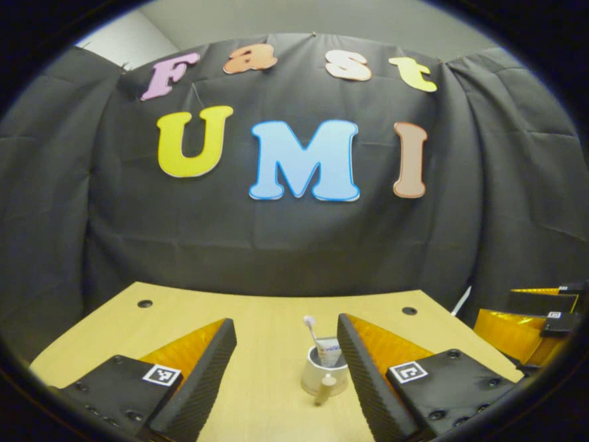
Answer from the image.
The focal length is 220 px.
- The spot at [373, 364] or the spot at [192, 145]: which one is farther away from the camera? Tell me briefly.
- the spot at [192, 145]
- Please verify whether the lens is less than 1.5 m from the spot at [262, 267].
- Yes
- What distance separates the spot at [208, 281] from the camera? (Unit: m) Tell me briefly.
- 0.72 m from the camera.
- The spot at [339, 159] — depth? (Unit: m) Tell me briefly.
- The depth is 0.67 m.
